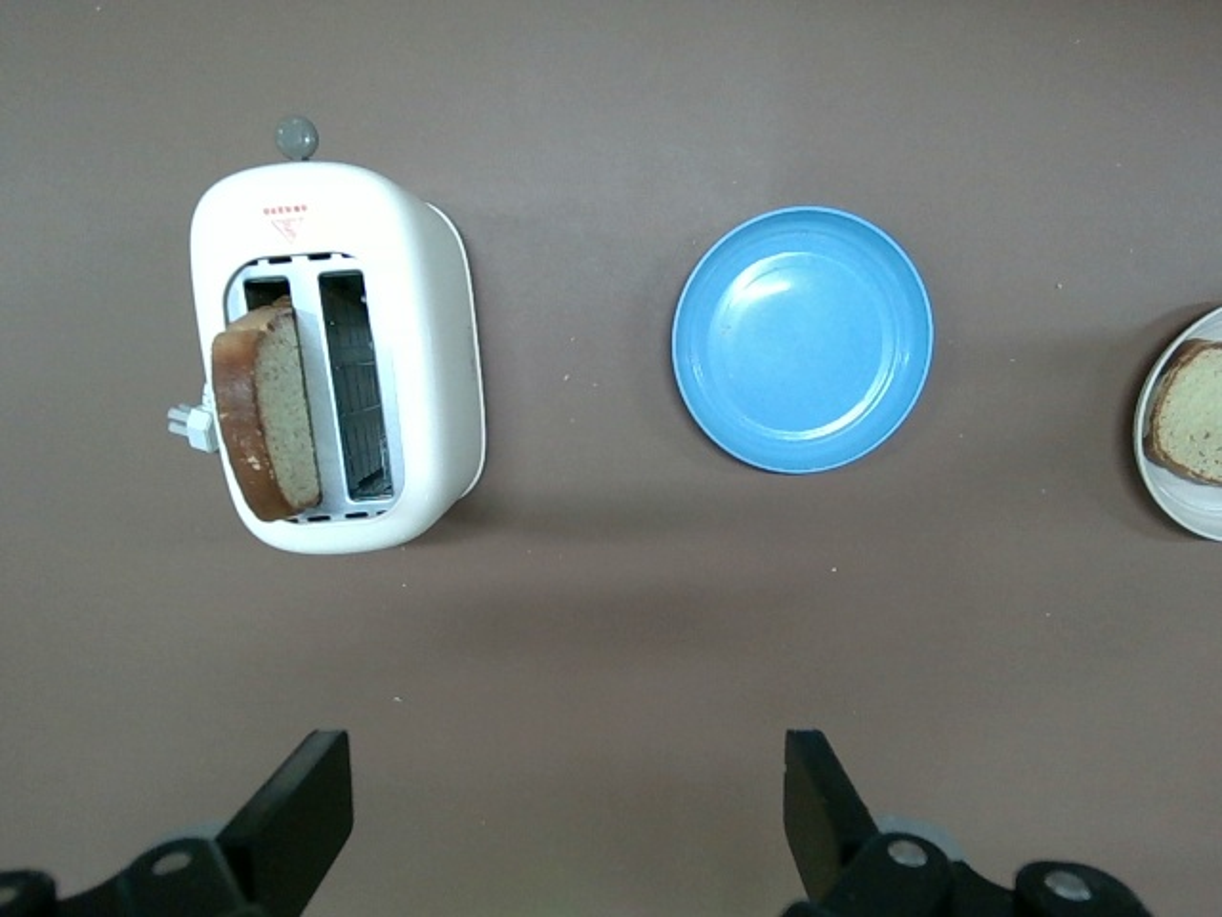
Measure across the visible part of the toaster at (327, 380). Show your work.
Real span ~ 21.8 cm
Endpoints: (327, 163), (327, 553)
Span in pixels = 553 - 163 = 390 px
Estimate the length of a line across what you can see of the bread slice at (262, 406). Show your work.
Real span ~ 10.5 cm
Endpoints: (248, 313), (279, 519)
Span in pixels = sqrt((279 - 248)**2 + (519 - 313)**2) = 208 px
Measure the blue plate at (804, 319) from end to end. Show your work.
Real span ~ 19.9 cm
Endpoints: (802, 207), (802, 472)
Span in pixels = 472 - 207 = 265 px
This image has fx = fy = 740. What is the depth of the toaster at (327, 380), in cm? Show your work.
Depth = focal length * real span / span in pixels = 740 * 21.8 / 390 = 41.4 cm
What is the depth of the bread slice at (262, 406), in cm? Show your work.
Depth = focal length * real span / span in pixels = 740 * 10.5 / 208 = 37.4 cm
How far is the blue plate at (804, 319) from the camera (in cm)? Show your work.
Depth = focal length * real span / span in pixels = 740 * 19.9 / 265 = 55.6 cm
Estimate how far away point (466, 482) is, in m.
0.532
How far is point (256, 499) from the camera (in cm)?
36.3
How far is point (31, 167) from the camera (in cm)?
54.1
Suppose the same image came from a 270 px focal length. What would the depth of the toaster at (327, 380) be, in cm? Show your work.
Depth = focal length * real span / span in pixels = 270 * 21.8 / 390 = 15.1 cm
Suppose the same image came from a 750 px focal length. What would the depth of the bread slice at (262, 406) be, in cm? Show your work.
Depth = focal length * real span / span in pixels = 750 * 10.5 / 208 = 37.9 cm
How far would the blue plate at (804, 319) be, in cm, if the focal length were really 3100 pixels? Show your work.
Depth = focal length * real span / span in pixels = 3100 * 19.9 / 265 = 232.8 cm
